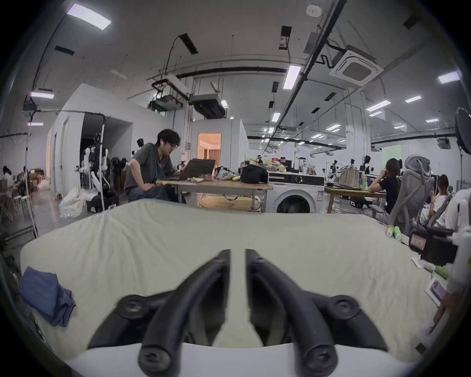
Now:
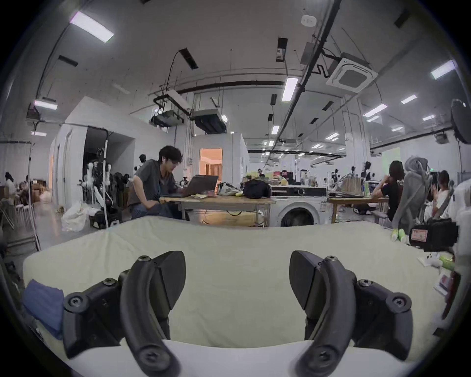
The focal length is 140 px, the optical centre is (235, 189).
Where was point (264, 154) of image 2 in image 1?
[263, 141]
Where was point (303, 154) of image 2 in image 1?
[303, 143]
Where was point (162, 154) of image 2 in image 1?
[160, 137]
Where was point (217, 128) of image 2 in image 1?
[216, 113]
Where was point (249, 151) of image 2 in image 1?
[248, 137]
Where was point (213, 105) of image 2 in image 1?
[213, 90]
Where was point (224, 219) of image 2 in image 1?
[221, 203]
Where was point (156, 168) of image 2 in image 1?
[154, 151]
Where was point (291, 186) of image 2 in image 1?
[288, 173]
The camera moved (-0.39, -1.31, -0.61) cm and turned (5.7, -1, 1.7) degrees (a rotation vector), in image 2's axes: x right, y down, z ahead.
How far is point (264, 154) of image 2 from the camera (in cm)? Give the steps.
Match in image 1: (263, 141)
Lens distortion: small
With the camera's turn undone = (263, 141) rotated by (-5.7, 1, -1.7) degrees = (264, 155)
Parallax in y = 155 − 154 = 1 px, too small to triangulate
Depth ≈ 778.9 cm
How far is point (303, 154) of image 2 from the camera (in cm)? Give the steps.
Match in image 1: (303, 143)
Lens distortion: too large to triangulate
Depth ≈ 738.4 cm
